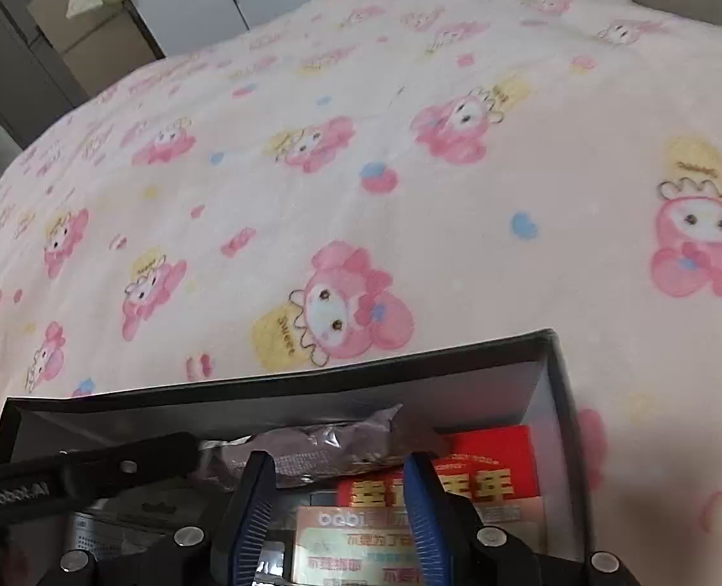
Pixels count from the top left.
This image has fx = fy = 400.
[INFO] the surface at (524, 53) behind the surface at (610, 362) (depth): 9.9 cm
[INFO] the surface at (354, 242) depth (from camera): 25.4 cm
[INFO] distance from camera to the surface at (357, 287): 23.8 cm
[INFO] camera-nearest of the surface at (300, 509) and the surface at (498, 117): the surface at (300, 509)
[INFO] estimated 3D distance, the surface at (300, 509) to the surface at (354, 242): 16.4 cm
